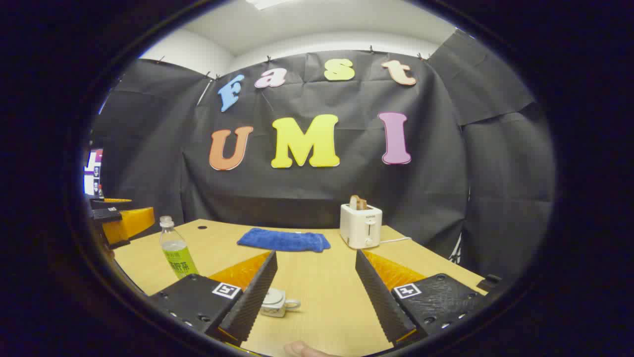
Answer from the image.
Depth estimate for the spot at (280, 135), please. Report lengths in cm. -> ~83.4 cm
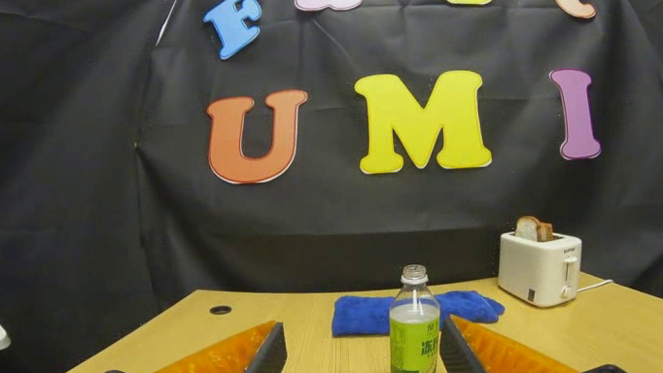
Depth estimate for the spot at (111, 83), please. Report lengths in cm. -> ~71.6 cm
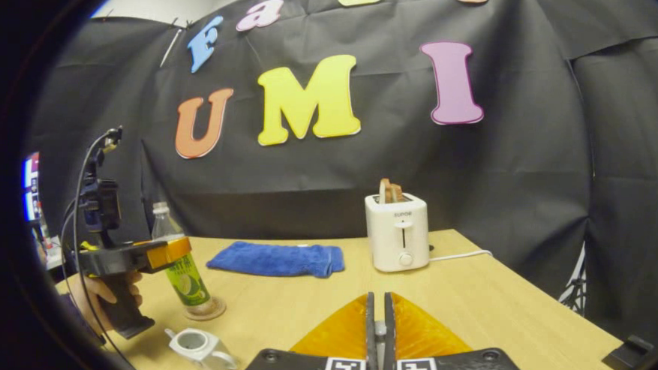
Depth estimate for the toaster at (397, 233), please. Report lengths in cm. -> ~47.7 cm
